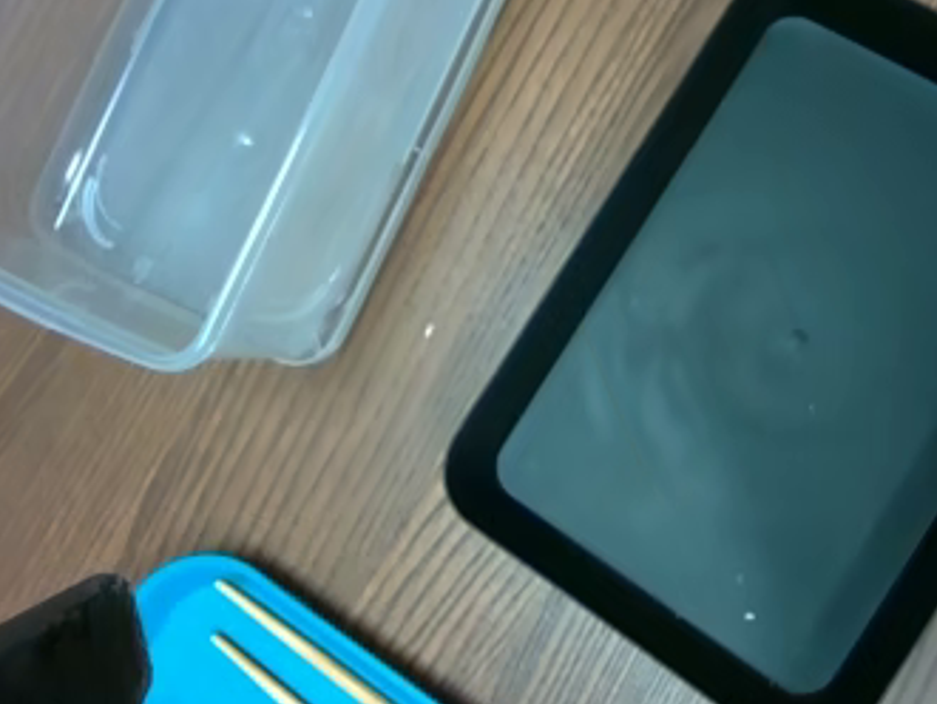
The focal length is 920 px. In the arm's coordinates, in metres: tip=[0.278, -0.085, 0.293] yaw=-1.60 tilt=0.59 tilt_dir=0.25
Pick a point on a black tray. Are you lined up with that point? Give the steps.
Black tray: at (816, 353)
Spot straight below the gripper: (709, 471)
Offset right in the picture ≈ 0.046 m
Offset up in the picture ≈ 0.049 m
Picture right, in the arm's axes = (cos(yaw), sin(yaw)) = (cos(-1.60), sin(-1.60)) = (-0.029, -1.000)
Picture up, in the arm's axes = (-sin(yaw), cos(yaw)) = (1.000, -0.029)
Move = offset right × picture right + offset up × picture up = 0.046 × (-0.029, -1.000) + 0.049 × (1.000, -0.029) = (0.048, -0.047) m
New position = tip + move = (0.278, -0.085) + (0.048, -0.047) = (0.326, -0.132) m
Distance to move = √(0.048² + (-0.047)²) = 0.067 m
Lined up (within 0.02 m)? 0.067 ≥ 0.02, so no
